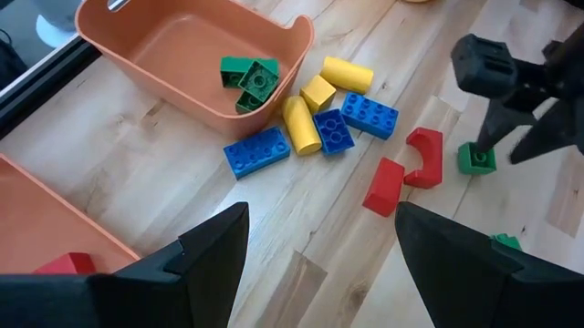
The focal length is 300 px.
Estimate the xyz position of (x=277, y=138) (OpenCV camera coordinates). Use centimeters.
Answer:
(-1.8, -3.0, 31.8)

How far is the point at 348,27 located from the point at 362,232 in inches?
10.87

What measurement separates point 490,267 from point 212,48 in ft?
1.238

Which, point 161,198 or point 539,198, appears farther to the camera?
point 539,198

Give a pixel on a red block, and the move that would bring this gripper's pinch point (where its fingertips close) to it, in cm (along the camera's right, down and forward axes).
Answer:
[64, 263], offset (-20.5, 6.3, 13.8)

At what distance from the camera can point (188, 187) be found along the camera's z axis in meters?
0.311

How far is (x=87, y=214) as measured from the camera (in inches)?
11.48

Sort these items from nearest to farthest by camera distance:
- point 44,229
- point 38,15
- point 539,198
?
point 44,229
point 539,198
point 38,15

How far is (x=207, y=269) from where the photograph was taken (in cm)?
6.8

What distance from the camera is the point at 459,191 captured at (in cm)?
34.0

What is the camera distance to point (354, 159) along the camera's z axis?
1.117ft

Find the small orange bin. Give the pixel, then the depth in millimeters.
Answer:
(138, 55), 350 millimeters

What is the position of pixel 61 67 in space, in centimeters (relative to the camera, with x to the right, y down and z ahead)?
(-25.5, -10.8, 31.9)

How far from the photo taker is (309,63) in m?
0.378

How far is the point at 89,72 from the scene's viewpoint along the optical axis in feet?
1.124

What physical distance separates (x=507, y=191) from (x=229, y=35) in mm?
389

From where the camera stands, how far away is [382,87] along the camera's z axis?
37.8 cm

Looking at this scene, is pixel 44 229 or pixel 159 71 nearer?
pixel 44 229

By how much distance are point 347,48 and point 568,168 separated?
12.46 inches
